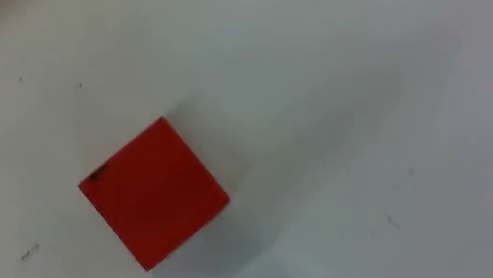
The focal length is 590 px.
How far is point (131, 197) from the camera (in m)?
0.254
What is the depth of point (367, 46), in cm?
31.4
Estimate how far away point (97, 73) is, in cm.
30.9
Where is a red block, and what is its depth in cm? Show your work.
Position in the image: (153, 191)
Endpoints: (120, 151), (190, 237)
Span in pixels = √((190 - 120)² + (237 - 151)²) = 111 px
Actual span ≈ 4.8 cm
Depth = focal length × actual span / span in pixels = 590 × 4.8 / 111 = 25.5 cm
